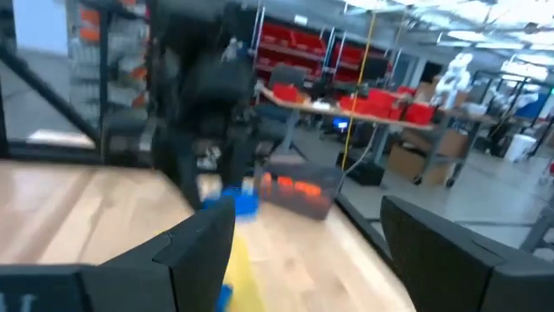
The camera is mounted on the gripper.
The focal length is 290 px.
estimated 3D distance, the spot at (345, 296) to the spot at (494, 217)	3.40 m.
distance from camera to the spot at (83, 72)	2.23 m.
the spot at (59, 232) depth value	0.42 m.
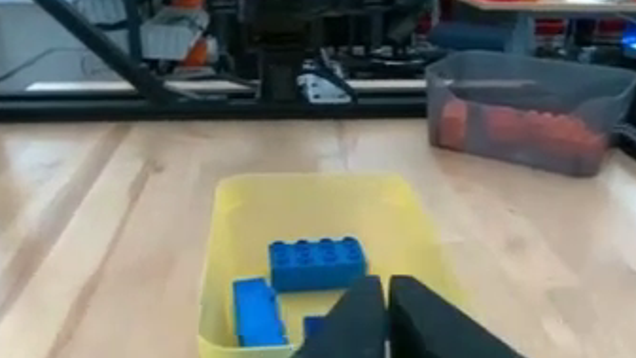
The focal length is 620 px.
estimated 3D distance, the spot at (23, 283) to the spot at (337, 97)	0.44 m.
distance from camera to the spot at (553, 40)	4.21 m.
the spot at (602, 286) depth value	0.41 m.
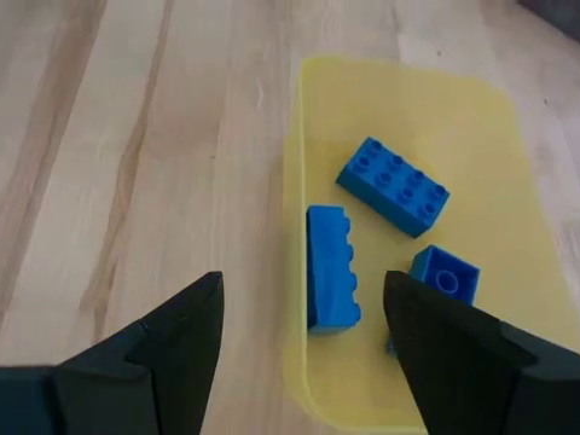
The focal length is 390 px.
estimated 3D distance, the spot at (120, 274) to the spot at (99, 175)	0.06 m.
distance from camera to the spot at (120, 274)	0.20 m.
the spot at (473, 220) depth value	0.27 m.
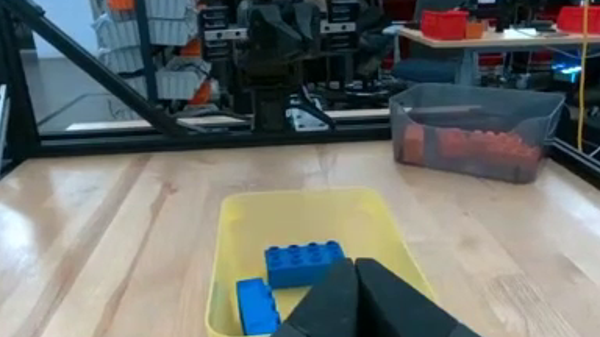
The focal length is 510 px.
estimated 3D distance, the spot at (227, 125) to the spot at (596, 144)	2.69 m.
distance from camera to the spot at (552, 214)	0.51 m.
the spot at (227, 125) depth value	0.77 m.
